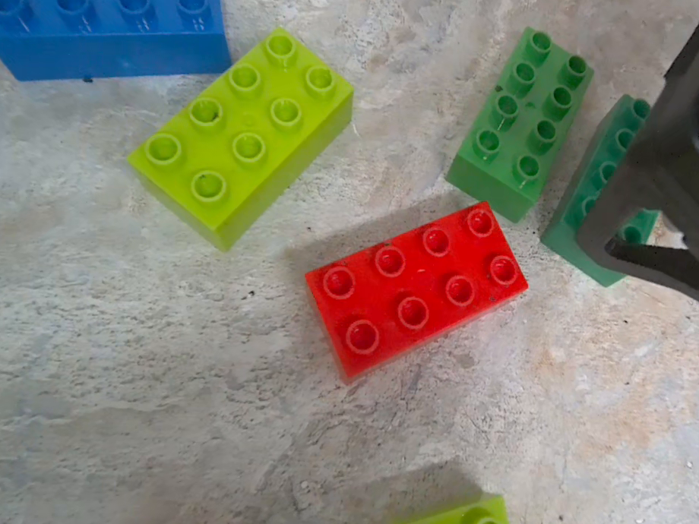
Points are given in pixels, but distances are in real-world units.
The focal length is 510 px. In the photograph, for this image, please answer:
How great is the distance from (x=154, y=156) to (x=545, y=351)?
132 millimetres

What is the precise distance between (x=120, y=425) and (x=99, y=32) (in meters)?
0.107

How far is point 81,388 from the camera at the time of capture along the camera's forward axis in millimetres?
161

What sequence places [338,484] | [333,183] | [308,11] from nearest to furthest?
1. [338,484]
2. [333,183]
3. [308,11]

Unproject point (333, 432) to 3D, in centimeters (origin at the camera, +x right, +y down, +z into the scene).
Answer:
(-0.3, 4.8, 15.7)

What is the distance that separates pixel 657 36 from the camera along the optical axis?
0.208 m

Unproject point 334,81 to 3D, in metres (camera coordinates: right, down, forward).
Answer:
(-0.003, -0.053, 0.167)

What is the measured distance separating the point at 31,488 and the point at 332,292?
0.289 ft

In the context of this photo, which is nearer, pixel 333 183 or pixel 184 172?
pixel 184 172

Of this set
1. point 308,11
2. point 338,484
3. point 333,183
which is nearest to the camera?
point 338,484

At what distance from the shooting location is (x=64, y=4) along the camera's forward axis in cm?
17.3

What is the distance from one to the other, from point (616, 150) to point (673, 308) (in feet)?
0.200

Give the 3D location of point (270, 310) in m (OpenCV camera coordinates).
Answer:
(-0.022, 0.014, 0.168)

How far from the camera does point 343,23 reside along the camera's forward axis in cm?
20.2

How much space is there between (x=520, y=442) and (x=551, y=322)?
40 millimetres

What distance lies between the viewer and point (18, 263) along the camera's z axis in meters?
0.171

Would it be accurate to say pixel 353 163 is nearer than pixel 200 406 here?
No

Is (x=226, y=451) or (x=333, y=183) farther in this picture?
(x=333, y=183)

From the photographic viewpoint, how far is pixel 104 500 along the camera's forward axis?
0.501ft

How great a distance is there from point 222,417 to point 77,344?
0.044 meters

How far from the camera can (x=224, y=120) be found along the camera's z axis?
0.535 feet

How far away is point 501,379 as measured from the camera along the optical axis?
0.162 meters

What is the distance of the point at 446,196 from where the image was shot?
18.1cm
